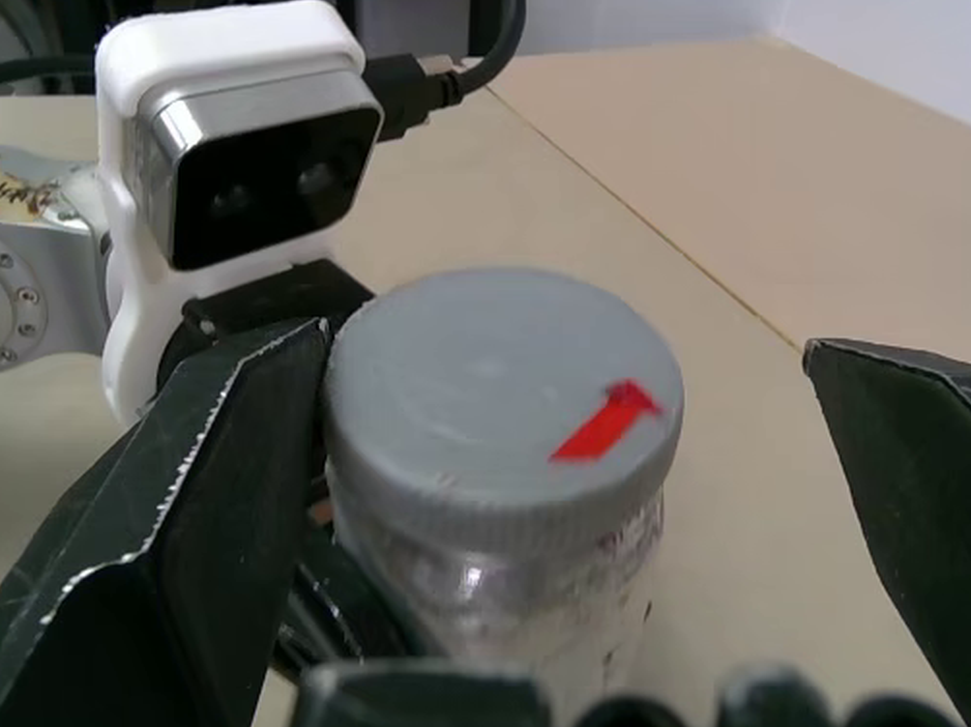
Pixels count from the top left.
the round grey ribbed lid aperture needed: 1.7 inches
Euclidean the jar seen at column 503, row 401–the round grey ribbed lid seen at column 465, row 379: 0.2 inches
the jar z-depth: 3.7 inches
